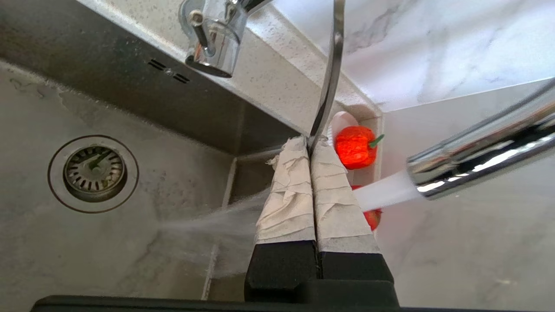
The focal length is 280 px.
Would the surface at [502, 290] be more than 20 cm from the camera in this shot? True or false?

true

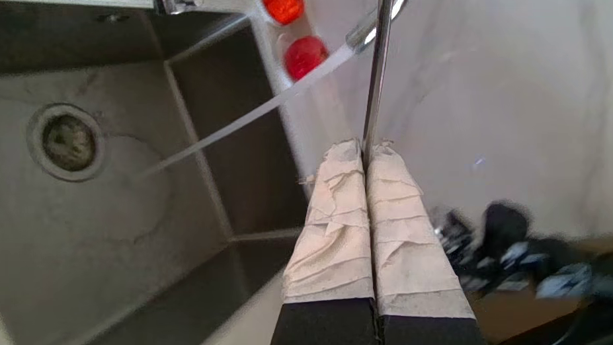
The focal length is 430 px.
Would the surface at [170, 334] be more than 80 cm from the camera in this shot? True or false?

false

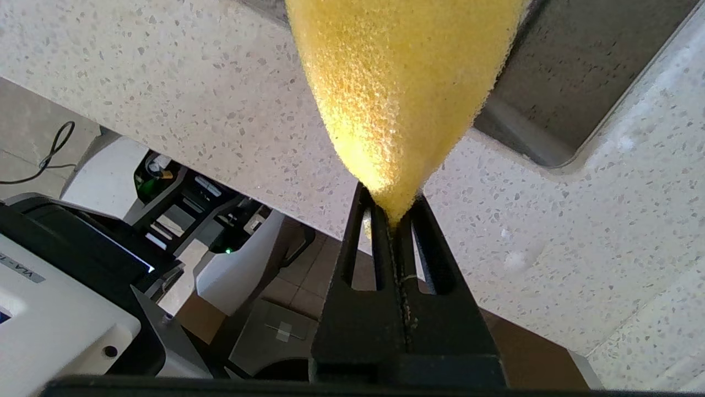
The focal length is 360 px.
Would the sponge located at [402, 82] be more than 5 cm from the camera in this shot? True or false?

true

